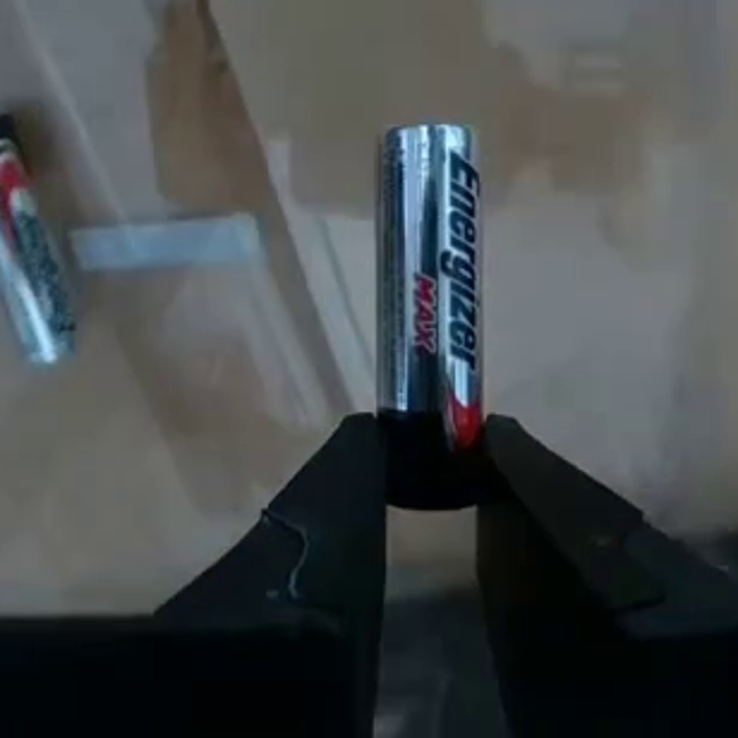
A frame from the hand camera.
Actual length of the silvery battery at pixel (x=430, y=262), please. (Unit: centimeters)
3.6
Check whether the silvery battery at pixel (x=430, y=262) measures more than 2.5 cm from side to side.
No
